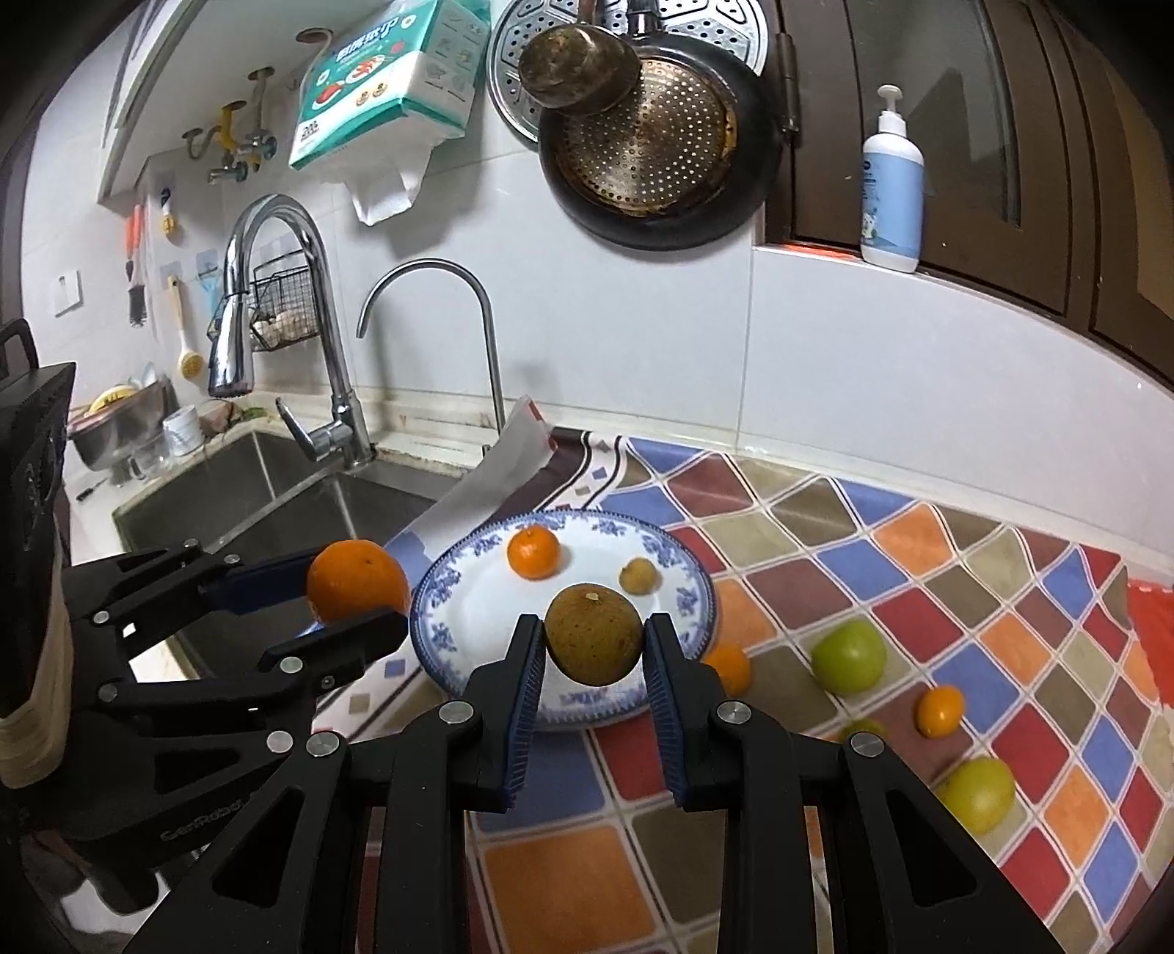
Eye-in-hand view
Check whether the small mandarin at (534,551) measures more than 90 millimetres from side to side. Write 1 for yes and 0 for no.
0

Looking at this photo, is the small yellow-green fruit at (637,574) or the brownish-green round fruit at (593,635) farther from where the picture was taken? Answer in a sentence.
Out of the small yellow-green fruit at (637,574) and the brownish-green round fruit at (593,635), the one further from the camera is the small yellow-green fruit.

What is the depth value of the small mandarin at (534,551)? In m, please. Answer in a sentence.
The camera is separated from the small mandarin at (534,551) by 0.338 metres.

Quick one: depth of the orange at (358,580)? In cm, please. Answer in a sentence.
The camera sees the orange at (358,580) at a depth of 14.3 centimetres.

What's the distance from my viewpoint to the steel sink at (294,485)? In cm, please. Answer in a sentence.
Relative to the camera, the steel sink at (294,485) sits at a depth of 55.1 centimetres.

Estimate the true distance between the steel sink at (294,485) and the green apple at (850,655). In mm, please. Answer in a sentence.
Between the steel sink at (294,485) and the green apple at (850,655), the distance is 677 millimetres.

